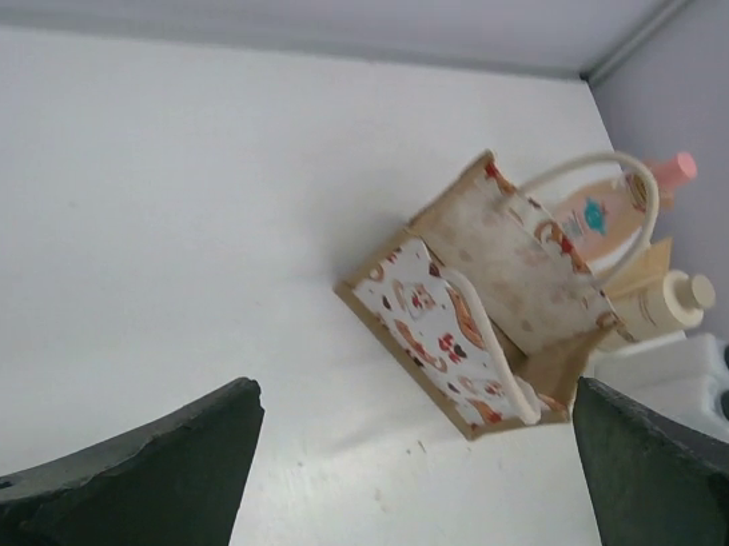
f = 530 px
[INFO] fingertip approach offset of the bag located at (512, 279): 32 centimeters
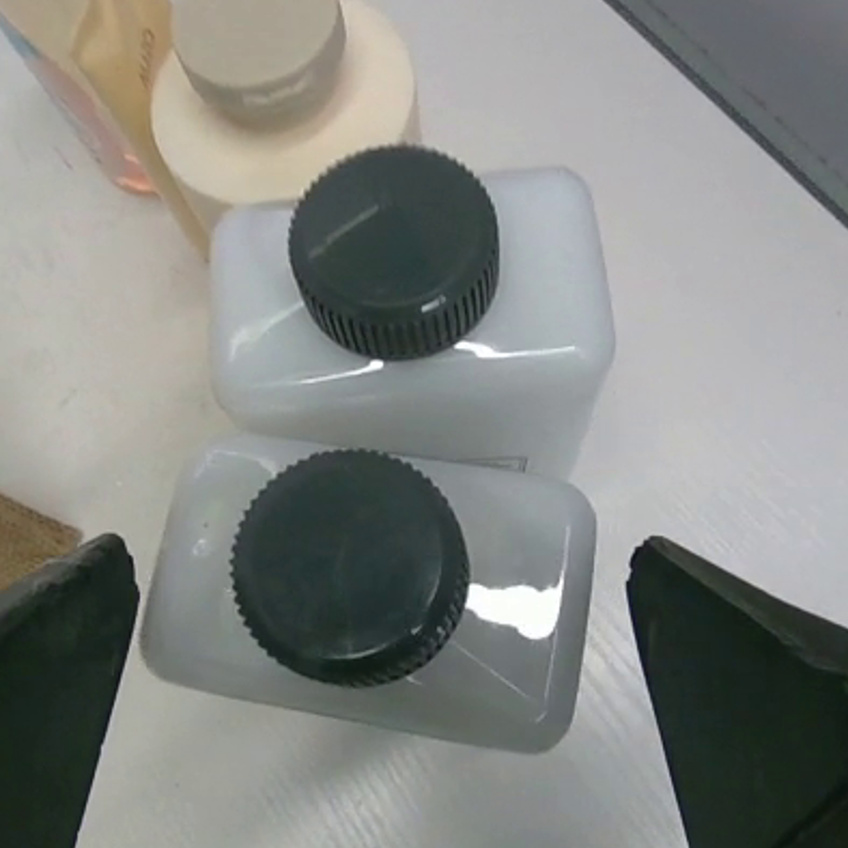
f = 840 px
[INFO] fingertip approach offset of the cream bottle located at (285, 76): 10 centimeters
